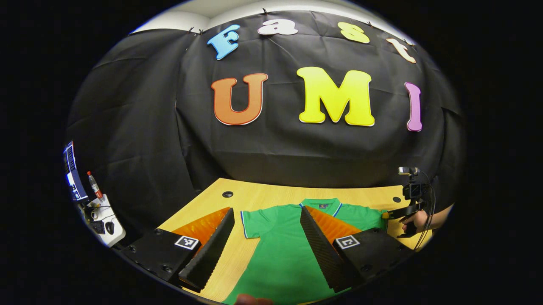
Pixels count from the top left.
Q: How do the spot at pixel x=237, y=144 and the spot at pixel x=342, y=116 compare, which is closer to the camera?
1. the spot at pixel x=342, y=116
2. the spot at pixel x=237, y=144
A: 1
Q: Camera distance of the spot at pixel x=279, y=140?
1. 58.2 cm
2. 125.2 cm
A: 1
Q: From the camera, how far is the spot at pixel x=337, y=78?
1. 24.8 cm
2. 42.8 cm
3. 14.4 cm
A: 2
